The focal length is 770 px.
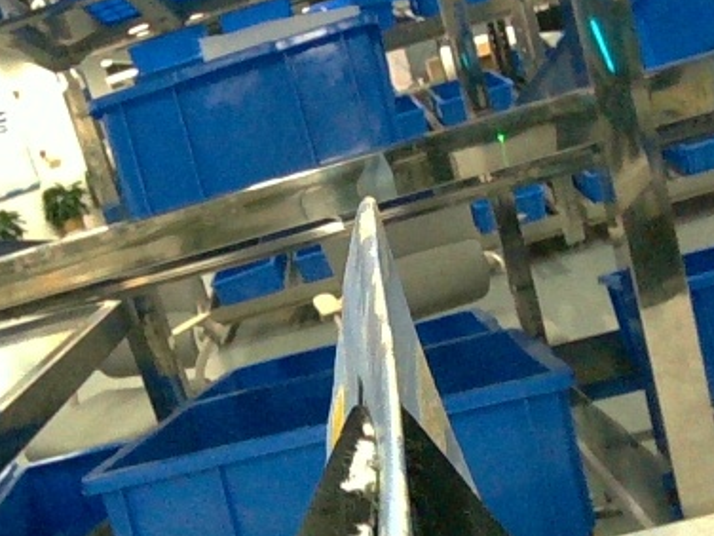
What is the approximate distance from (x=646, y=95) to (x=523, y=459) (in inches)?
13.37

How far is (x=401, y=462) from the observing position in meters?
0.081

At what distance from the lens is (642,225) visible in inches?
23.12

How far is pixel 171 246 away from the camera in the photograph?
2.034ft

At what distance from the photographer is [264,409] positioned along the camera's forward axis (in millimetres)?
1062

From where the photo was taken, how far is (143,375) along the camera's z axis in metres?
1.374

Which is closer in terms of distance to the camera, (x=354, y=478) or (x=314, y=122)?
(x=354, y=478)

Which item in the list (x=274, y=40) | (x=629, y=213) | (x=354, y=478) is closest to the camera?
(x=354, y=478)

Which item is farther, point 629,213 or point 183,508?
point 183,508

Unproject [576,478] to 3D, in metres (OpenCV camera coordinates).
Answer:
(0.198, 0.192, 0.711)

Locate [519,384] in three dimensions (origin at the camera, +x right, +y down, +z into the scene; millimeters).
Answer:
(142, 103, 689)

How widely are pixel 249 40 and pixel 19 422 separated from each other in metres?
0.556

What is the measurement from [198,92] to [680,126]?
20.24 inches

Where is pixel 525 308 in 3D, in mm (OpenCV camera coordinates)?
(283, 69, 1324)

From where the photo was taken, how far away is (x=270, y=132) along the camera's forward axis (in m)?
0.879

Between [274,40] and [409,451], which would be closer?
[409,451]

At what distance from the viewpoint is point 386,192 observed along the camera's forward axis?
0.604 m

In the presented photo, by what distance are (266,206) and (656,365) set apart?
0.334 meters

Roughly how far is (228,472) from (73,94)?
807 mm

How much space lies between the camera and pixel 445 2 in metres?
1.236

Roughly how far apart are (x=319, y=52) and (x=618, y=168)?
41.3cm

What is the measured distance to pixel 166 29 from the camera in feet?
3.916

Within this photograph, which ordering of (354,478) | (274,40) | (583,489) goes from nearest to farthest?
(354,478), (583,489), (274,40)
